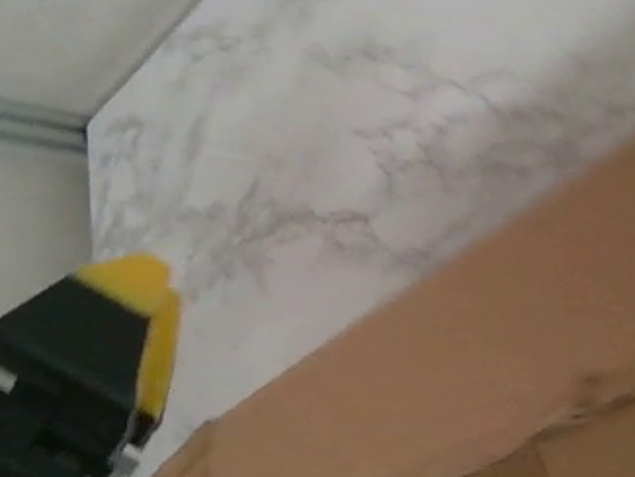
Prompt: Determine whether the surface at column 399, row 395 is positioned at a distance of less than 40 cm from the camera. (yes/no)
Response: yes

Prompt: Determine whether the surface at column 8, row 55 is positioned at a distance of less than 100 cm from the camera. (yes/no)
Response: yes

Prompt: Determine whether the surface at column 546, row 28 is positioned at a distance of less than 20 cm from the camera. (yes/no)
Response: no

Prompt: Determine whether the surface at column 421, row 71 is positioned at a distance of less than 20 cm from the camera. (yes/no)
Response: no

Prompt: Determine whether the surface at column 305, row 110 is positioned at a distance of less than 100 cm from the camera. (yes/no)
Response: yes

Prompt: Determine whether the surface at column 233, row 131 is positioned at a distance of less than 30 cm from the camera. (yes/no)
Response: no

